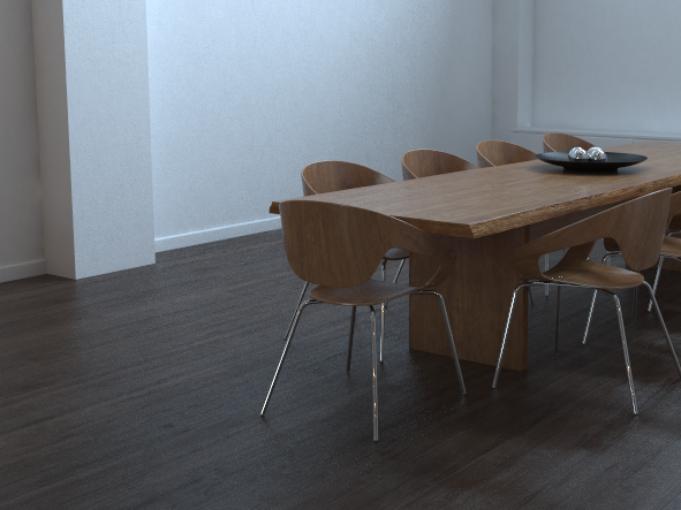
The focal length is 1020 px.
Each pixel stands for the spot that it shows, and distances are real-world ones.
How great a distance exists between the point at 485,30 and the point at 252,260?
4393 millimetres

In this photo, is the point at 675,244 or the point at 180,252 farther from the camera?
the point at 180,252

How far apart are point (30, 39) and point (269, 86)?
2.03 m

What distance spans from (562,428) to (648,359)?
99 cm

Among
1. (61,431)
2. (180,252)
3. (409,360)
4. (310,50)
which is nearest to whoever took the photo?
(61,431)

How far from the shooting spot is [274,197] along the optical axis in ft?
26.2

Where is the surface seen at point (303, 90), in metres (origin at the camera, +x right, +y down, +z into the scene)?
(-0.29, -1.30, 8.08)

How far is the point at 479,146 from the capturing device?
6026 millimetres

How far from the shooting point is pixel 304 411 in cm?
395

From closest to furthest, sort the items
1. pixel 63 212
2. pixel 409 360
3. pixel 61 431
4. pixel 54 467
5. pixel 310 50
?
pixel 54 467 < pixel 61 431 < pixel 409 360 < pixel 63 212 < pixel 310 50

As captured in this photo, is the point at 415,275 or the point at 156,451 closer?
the point at 156,451

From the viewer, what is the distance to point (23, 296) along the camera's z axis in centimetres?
591

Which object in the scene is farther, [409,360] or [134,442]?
[409,360]

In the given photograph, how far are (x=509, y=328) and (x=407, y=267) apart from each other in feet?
7.19

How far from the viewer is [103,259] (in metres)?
6.45

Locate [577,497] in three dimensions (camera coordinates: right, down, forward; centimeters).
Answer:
(73, 75, 312)

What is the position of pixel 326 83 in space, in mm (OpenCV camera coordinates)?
(-111, -1392, 8274)

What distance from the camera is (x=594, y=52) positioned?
9.74 meters

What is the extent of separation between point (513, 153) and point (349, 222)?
290 centimetres

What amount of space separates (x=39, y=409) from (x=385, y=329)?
5.62ft

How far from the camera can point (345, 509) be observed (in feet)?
10.2

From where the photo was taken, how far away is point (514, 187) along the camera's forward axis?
4594 mm

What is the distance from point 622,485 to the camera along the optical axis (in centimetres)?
320
